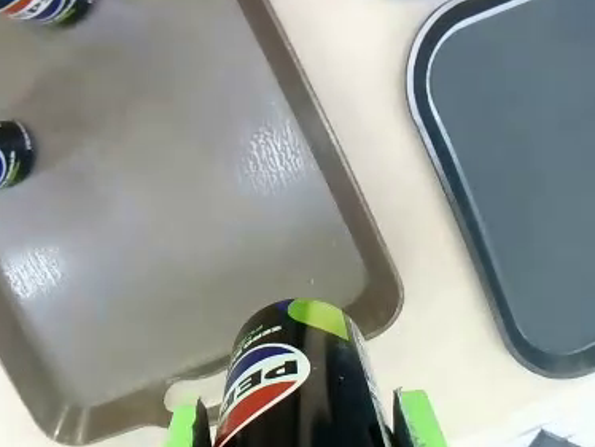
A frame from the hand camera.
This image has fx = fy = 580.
Q: what depth is the spot at [400, 78] at
Report lengths in millimeters.
A: Approximately 349mm
Q: How far off is the brown tray at [228, 185] from whoever took this picture? Report lengths in millimeters.
A: Approximately 366mm
Q: What's the depth to the spot at [163, 94]? Report lengths in millimeters.
A: Approximately 358mm
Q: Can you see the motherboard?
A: No
